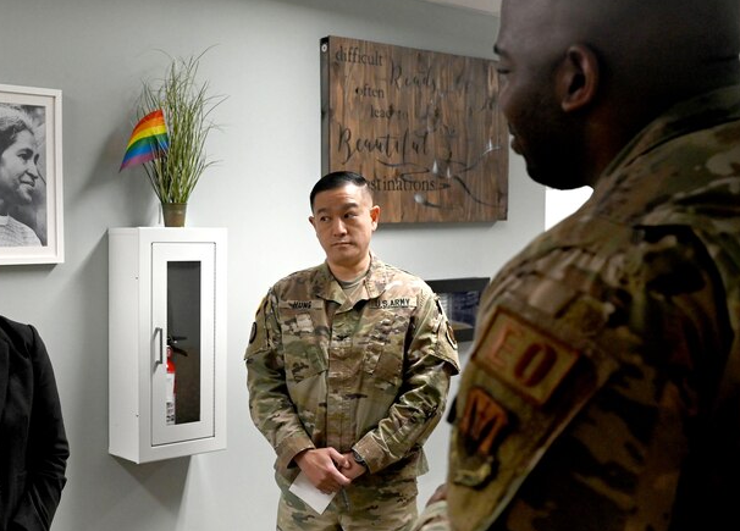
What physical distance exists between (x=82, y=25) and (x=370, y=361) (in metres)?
1.46

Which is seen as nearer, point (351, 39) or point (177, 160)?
point (177, 160)

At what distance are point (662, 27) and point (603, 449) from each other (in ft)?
1.12

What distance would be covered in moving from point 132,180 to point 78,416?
823 mm

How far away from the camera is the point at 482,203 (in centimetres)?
403

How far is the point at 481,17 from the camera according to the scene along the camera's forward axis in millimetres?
4057

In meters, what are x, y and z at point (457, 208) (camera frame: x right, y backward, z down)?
(0.41, -3.90, -0.27)

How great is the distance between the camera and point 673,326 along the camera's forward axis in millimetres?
597

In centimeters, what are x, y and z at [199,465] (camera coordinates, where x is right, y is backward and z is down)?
(-64, -304, 75)

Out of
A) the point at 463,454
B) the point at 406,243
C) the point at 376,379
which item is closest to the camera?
the point at 463,454

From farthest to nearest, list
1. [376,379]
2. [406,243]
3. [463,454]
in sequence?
[406,243] → [376,379] → [463,454]

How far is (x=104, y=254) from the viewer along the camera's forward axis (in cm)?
275

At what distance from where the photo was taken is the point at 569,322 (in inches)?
24.0

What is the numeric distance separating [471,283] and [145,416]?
1.86 m

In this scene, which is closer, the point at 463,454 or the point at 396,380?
the point at 463,454

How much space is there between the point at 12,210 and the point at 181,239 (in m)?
0.53

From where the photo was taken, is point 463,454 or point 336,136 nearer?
point 463,454

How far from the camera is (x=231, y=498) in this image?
314 centimetres

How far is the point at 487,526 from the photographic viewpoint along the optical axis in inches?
24.6

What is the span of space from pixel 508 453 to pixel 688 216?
8.7 inches

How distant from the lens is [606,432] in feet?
1.97

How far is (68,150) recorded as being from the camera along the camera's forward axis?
2651mm

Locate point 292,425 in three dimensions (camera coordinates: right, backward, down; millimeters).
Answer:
(-228, -2403, 469)
